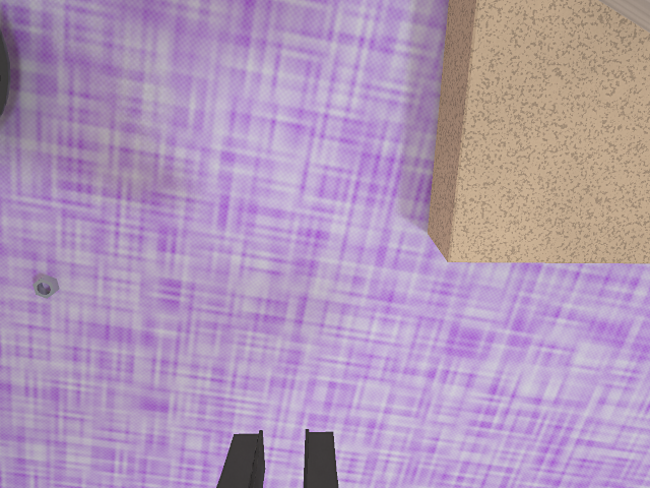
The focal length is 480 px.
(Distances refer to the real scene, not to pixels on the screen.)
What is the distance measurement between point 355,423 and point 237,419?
68 millimetres

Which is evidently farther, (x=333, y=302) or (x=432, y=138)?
(x=333, y=302)

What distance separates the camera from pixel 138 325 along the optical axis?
255 mm

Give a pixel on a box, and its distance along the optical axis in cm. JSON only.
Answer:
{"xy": [542, 134], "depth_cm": 18.6}

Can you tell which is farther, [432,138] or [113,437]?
[113,437]

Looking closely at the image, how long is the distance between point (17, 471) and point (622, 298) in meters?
0.355

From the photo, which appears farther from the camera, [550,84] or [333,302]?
[333,302]

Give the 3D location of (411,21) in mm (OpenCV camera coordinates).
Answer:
(37, -96, 209)

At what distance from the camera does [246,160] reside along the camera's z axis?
22.7 centimetres

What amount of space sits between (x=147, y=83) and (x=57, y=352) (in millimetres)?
151

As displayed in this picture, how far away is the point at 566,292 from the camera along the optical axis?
0.254m

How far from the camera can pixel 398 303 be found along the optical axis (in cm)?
25.4

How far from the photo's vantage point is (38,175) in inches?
8.95

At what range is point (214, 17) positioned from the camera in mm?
207

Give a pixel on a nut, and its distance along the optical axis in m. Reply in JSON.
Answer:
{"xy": [42, 290], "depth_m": 0.244}

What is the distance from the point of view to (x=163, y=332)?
0.843 feet

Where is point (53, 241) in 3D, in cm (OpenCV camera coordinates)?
(-13.4, -0.1, 23.8)

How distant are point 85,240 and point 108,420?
10.8 centimetres

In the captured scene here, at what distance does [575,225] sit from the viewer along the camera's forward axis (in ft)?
0.653
